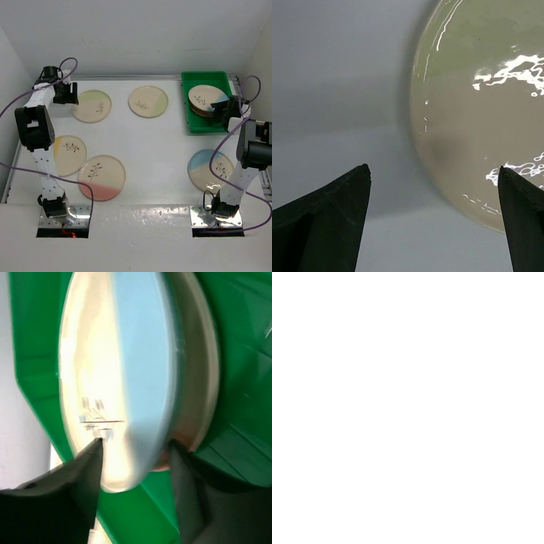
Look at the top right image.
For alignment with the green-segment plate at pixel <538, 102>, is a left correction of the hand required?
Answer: No.
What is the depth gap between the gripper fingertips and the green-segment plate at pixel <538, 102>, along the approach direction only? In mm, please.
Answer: 60 mm.
